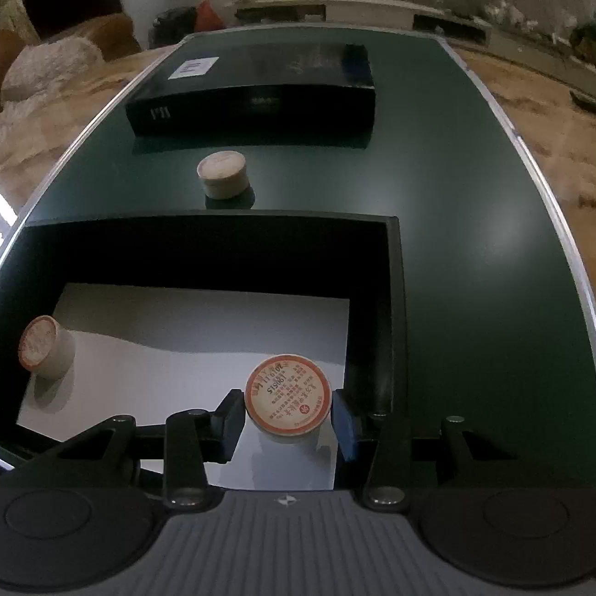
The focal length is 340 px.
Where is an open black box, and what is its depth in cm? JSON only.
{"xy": [396, 298], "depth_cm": 14.4}
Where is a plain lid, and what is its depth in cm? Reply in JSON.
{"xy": [224, 174], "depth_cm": 24.3}
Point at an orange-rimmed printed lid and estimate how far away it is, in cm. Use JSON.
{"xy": [288, 394], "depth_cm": 14.4}
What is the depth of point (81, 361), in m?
0.199
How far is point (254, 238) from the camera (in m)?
0.183
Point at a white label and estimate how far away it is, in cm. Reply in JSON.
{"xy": [193, 68], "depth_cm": 31.8}
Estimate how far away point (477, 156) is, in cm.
27.9
